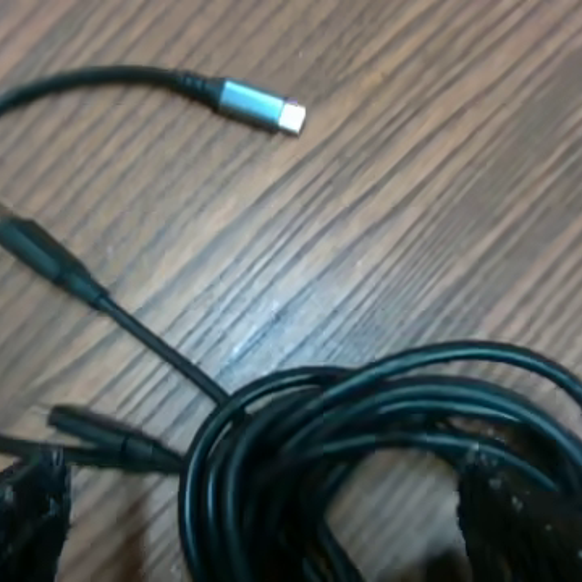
> If the end effector travels 2.1 in straight along where it's pointed, does it stop short of the silver-tipped plug at <269, 110>? Reply YES or NO.
YES
> For the next grasp on the coil at <401, 437>, shift left or shift right?
right
> How much reach is still needed along the approach axis to get level with the coil at <401, 437>? (Unit: inches) Round it.
1
> Please tell me how far I should go up or down in the gripper frame to center on the silver-tipped plug at <269, 110>. (Unit: inches) Round it.
up 2
